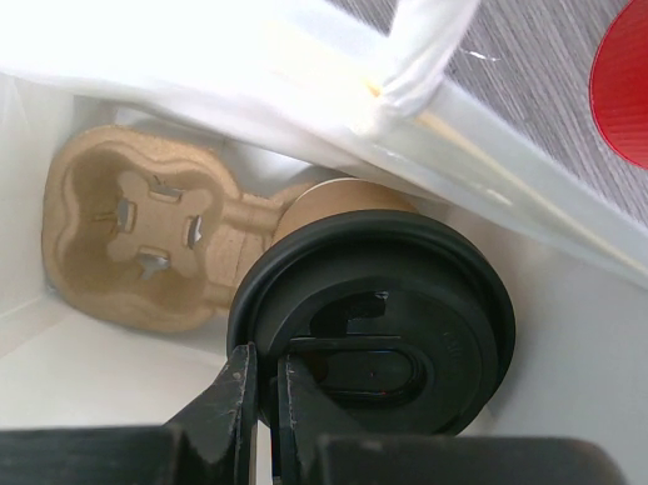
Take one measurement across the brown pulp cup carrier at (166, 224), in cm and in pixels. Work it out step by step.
Physical size ~ 11.0 cm
Endpoints: (137, 329), (189, 144)
Size in the image = sqrt((189 - 137)**2 + (329 - 144)**2) = 192 px
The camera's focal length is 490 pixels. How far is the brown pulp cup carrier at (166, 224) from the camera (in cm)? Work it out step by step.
Depth = focal length * physical size / size in the image = 490 * 11.0 / 192 = 28.1 cm
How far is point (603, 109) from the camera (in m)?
0.27
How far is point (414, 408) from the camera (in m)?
0.15
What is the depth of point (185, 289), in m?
0.29
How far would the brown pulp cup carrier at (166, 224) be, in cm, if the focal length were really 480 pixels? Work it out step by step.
Depth = focal length * physical size / size in the image = 480 * 11.0 / 192 = 27.5 cm
